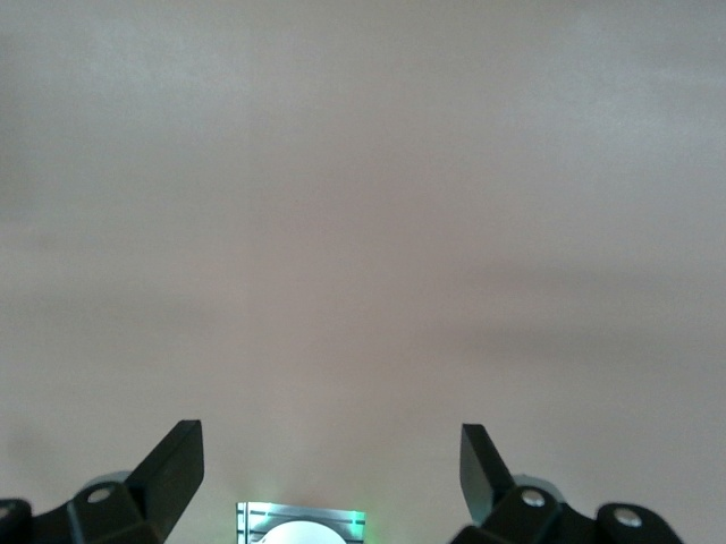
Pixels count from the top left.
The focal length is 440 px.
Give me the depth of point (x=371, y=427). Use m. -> Approximately 0.610 meters.
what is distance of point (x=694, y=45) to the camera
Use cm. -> Approximately 47.2 centimeters.
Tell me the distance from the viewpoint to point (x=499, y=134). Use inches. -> Approximately 19.7 inches.
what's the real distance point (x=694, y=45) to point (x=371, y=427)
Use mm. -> Approximately 595 millimeters.
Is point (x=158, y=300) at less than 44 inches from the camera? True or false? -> True.
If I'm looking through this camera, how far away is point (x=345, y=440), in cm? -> Approximately 61.7 centimeters.
